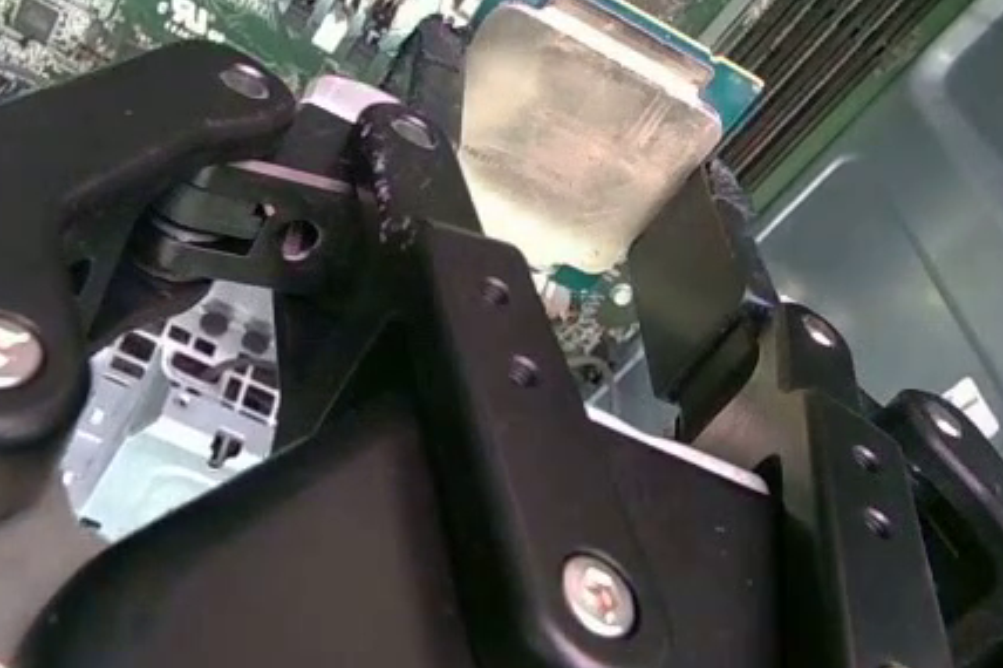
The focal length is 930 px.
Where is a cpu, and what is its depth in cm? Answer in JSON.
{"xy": [582, 118], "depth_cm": 14.5}
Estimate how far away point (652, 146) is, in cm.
14.8
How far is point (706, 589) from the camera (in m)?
0.077
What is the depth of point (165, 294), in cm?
9.8
